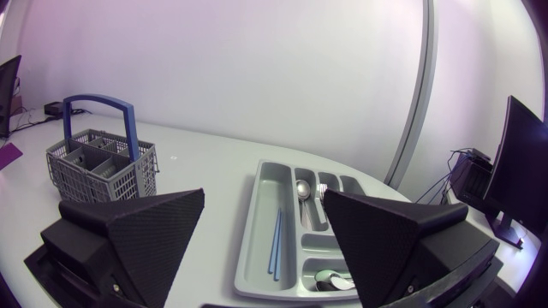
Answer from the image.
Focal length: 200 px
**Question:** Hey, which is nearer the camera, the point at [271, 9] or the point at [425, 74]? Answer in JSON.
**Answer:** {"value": "point at [425, 74]"}

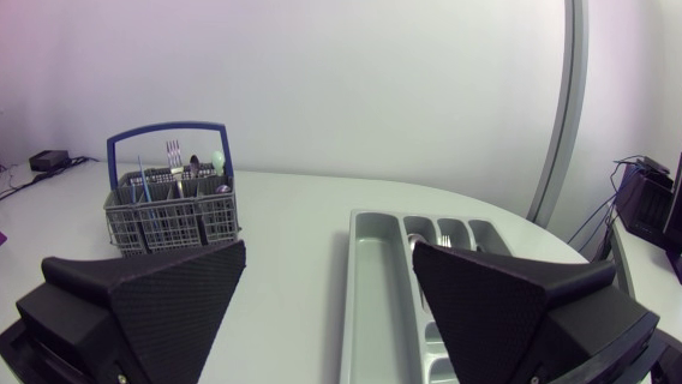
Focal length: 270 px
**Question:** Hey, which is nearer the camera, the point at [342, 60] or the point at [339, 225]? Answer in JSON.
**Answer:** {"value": "point at [339, 225]"}

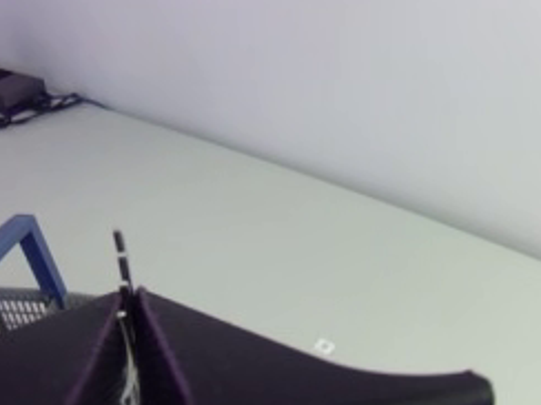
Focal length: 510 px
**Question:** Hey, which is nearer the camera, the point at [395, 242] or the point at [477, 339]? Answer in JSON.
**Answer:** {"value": "point at [477, 339]"}

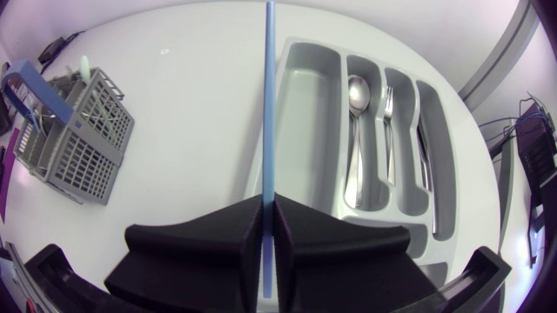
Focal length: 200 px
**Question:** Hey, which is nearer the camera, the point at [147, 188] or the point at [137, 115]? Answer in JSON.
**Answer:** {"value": "point at [147, 188]"}

